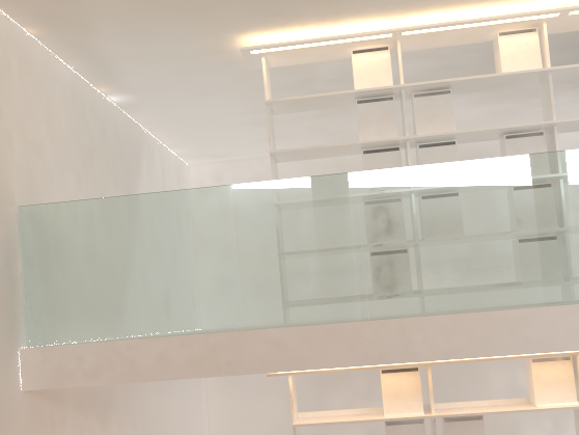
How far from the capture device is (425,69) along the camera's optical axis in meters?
7.12

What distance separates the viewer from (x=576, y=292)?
4630 mm

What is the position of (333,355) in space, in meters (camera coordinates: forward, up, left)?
(4.59, -0.69, -0.22)

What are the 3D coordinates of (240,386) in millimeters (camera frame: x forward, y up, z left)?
(9925, -1841, 536)

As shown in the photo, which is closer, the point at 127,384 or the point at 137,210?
the point at 137,210

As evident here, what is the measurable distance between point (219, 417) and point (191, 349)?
5.48 meters

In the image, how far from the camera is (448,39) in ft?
20.1

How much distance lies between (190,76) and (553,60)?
9.17 ft

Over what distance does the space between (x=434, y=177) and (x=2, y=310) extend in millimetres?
2295

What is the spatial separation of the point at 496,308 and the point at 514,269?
215 millimetres

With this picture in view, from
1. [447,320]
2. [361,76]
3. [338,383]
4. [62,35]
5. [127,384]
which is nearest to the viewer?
[447,320]

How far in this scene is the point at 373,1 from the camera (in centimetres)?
547

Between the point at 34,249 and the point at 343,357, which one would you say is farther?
the point at 34,249

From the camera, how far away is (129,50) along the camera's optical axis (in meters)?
5.92

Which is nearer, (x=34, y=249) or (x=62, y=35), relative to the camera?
(x=34, y=249)

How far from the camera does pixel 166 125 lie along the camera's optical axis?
818 cm

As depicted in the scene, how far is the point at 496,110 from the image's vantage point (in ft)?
29.2

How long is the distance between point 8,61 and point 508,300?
9.68ft

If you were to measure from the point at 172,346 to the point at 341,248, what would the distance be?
3.28 ft

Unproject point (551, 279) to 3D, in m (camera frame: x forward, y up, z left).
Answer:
(4.65, -0.31, -1.30)

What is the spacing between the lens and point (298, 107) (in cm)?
615

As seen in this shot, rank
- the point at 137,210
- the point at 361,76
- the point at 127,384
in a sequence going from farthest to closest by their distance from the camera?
the point at 127,384 → the point at 361,76 → the point at 137,210

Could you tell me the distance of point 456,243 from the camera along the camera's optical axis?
4.71 metres
